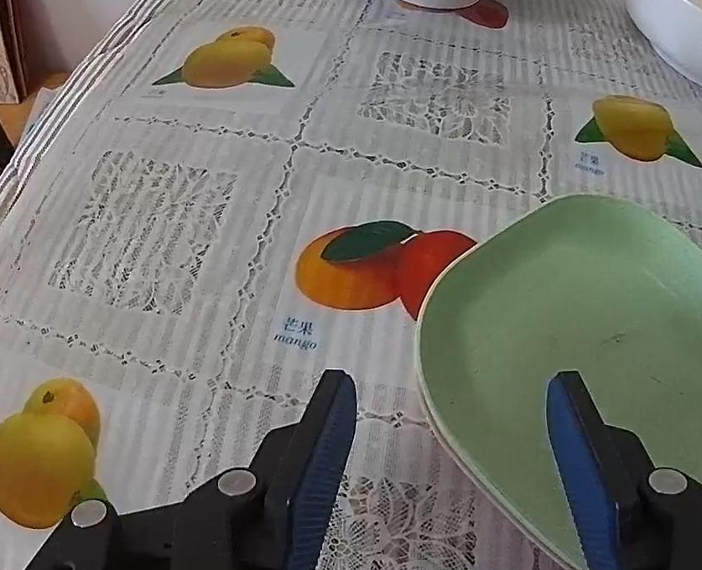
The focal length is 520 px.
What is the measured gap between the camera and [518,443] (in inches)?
6.51

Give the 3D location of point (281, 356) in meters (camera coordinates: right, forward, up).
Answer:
(-0.027, 0.195, -0.027)

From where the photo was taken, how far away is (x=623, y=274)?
197mm

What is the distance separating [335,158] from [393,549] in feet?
0.570

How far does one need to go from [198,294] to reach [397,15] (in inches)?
9.13

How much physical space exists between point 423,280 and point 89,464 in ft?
0.508

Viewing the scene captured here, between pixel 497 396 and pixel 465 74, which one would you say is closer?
pixel 497 396

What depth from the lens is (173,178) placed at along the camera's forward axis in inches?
9.37

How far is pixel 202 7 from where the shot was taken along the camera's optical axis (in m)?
0.319

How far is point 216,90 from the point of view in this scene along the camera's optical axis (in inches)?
10.64

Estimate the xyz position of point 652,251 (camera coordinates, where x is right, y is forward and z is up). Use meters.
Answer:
(0.127, 0.193, 0.013)

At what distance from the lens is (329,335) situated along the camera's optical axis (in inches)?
7.87

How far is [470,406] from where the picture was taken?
0.166 metres

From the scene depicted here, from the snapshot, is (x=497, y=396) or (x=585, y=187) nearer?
(x=497, y=396)

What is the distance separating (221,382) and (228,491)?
0.371ft

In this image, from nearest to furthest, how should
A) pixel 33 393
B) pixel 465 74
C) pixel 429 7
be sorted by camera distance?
pixel 33 393, pixel 465 74, pixel 429 7

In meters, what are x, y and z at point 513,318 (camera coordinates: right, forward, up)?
(0.061, 0.187, -0.013)

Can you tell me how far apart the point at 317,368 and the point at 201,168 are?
0.116 metres

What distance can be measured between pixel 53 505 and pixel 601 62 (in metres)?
0.392

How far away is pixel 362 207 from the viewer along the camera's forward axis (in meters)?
0.229

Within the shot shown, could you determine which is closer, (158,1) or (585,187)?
(585,187)

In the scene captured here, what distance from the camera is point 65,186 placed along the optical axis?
0.237 m

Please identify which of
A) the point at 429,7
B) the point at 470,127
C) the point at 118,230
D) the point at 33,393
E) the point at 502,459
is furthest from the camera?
the point at 429,7
